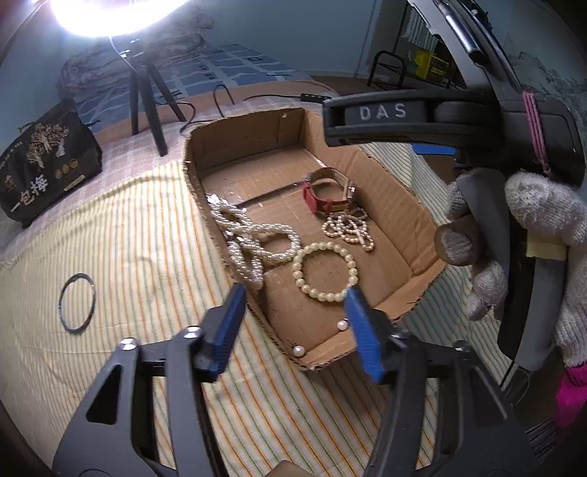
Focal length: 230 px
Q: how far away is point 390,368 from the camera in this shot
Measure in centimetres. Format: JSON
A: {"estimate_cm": 6.0}
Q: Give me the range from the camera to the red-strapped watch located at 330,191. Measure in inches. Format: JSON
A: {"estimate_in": 10.6}
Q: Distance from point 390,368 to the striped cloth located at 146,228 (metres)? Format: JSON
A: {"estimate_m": 0.260}
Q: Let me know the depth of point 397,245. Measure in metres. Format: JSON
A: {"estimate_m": 0.230}
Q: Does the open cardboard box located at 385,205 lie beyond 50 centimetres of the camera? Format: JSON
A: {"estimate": false}
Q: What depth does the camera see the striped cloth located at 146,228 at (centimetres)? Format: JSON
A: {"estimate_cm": 21.8}
